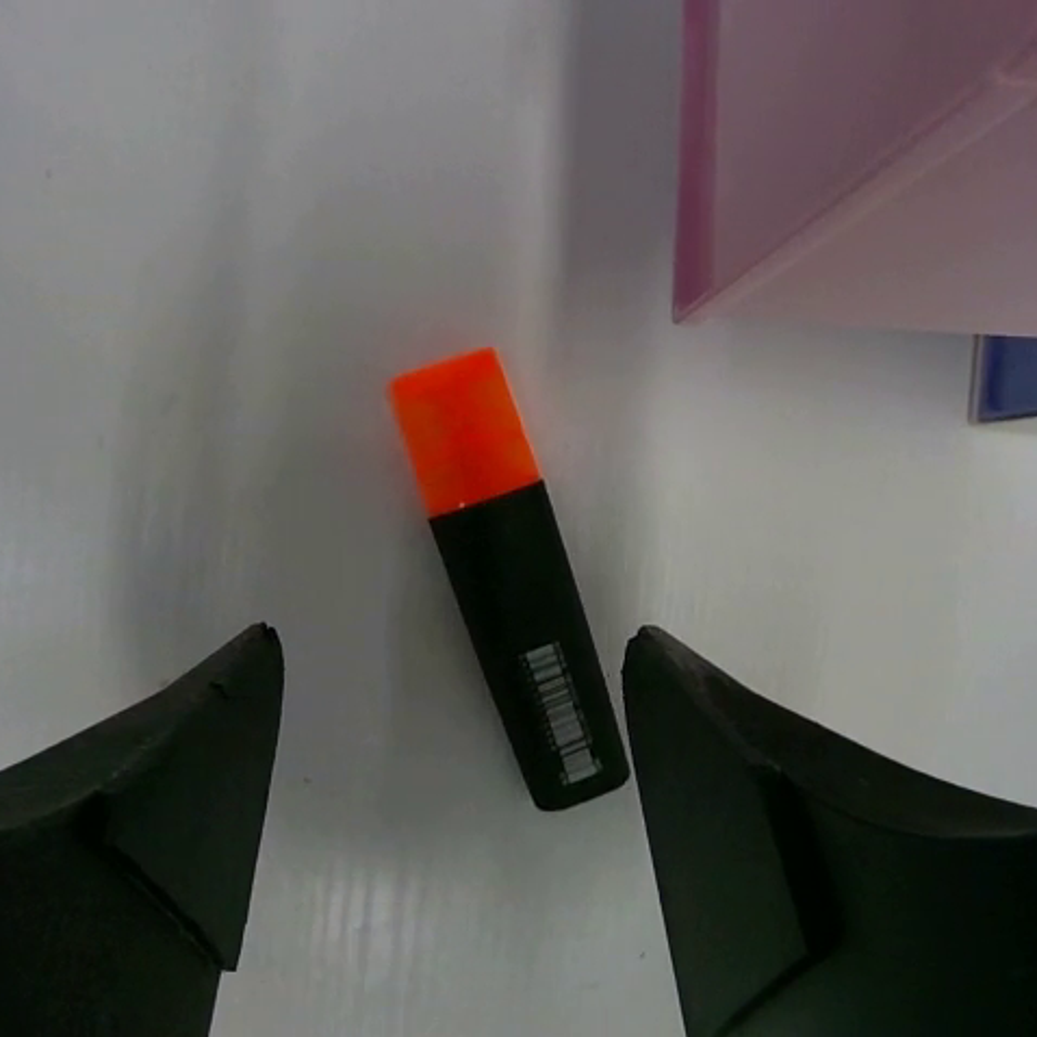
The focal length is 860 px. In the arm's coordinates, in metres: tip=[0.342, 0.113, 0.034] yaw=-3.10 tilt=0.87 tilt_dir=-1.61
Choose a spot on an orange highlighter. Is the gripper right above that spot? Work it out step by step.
Orange highlighter: pixel (482, 487)
Where the gripper would land: (432, 625)
Error right in the picture: about 0.010 m
Error up in the picture: about 0.032 m
Picture right, in the arm's axes = (cos(yaw), sin(yaw)) = (cos(-3.10), sin(-3.10)) = (-0.999, -0.042)
Picture up, in the arm's axes = (-sin(yaw), cos(yaw)) = (0.042, -0.999)
Move = error right * picture right + error up * picture up = 0.010 * (-0.999, -0.042) + 0.032 * (0.042, -0.999) = (-0.009, -0.032) m
Goal = tip + move = (0.342, 0.113) + (-0.009, -0.032) = (0.333, 0.081) m
Distance to move = sqrt((-0.009)^2 + (-0.032)^2) = 0.033 m
Lined up (within 0.02 m)? 0.033 >= 0.02, so no
